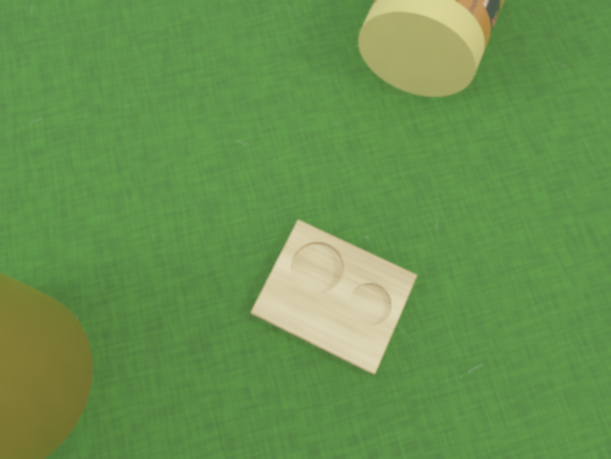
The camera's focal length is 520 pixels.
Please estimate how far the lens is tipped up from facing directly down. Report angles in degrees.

16

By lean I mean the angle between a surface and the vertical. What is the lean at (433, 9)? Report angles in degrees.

88

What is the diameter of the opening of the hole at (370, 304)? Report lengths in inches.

0.9

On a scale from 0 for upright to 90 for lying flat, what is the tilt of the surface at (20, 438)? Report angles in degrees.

2

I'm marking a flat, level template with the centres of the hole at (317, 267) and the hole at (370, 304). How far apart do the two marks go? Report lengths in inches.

1.3

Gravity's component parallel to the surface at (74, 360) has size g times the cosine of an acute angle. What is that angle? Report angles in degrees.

3

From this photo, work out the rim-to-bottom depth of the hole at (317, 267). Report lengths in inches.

0.2

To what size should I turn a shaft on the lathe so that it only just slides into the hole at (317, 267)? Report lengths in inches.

1.1

